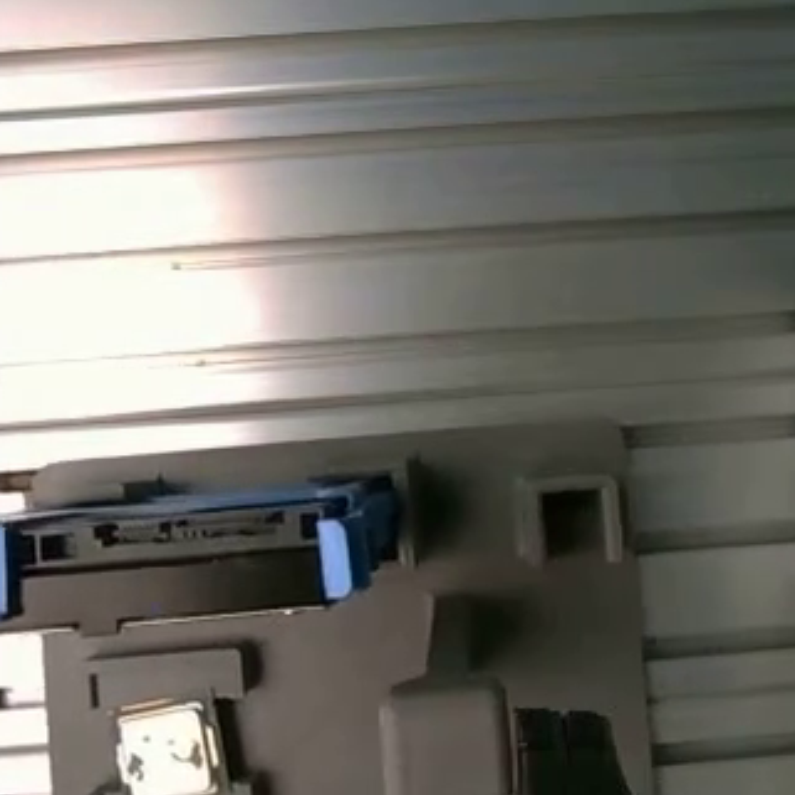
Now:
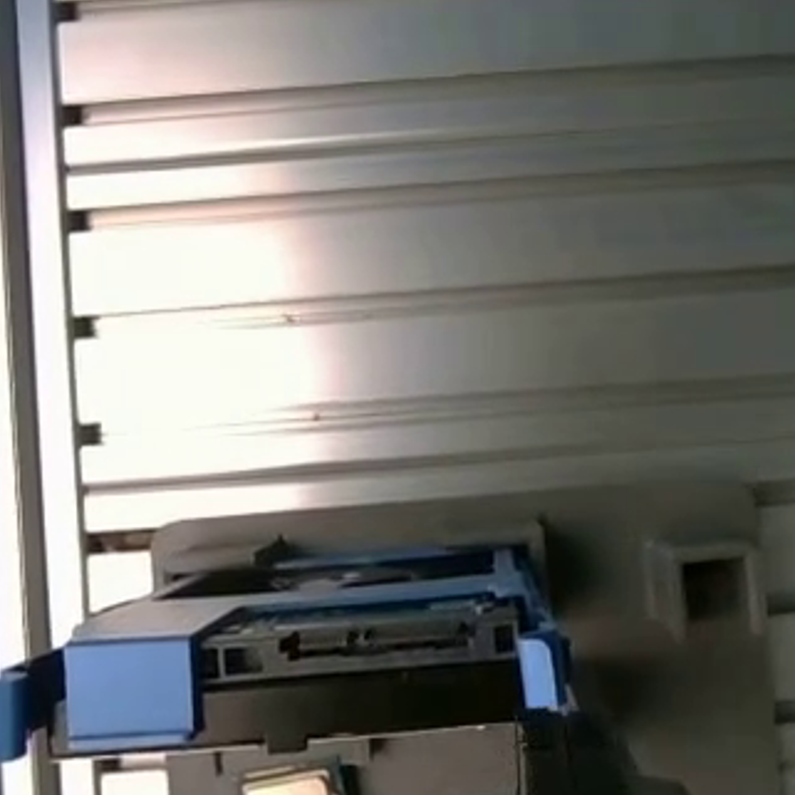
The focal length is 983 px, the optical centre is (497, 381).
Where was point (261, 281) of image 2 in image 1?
[150, 228]
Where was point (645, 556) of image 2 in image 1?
[515, 494]
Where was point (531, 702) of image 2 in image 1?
[330, 587]
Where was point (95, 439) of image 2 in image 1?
out of view
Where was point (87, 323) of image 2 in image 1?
out of view
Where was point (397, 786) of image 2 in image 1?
[274, 720]
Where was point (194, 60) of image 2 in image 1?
[84, 13]
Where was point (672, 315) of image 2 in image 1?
[548, 264]
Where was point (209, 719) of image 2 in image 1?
[26, 603]
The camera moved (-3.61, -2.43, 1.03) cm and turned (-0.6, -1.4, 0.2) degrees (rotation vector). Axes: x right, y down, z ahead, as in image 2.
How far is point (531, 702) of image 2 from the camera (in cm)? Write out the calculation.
Match in image 1: (330, 587)
Lens distortion: small
Without the rotation = (330, 587) rotated by (0.6, 1.4, -0.2) degrees = (356, 576)
Shift in x = 356 - 531 = -175 px
Pixels from centre = 356 - 497 = -141 px
Depth = (focal length * move right - pixels from centre * move ahead) / shift = (983 * (-3.61) - (-141) * 1.03) / (-175) = (-3548.63 - (-145.23)) / (-175) = -3403.4 / (-175) = 19.4 cm
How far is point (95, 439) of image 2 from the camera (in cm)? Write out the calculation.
Match in image 1: out of view, so can't triangulate
Depth by eye: about 36.2 cm
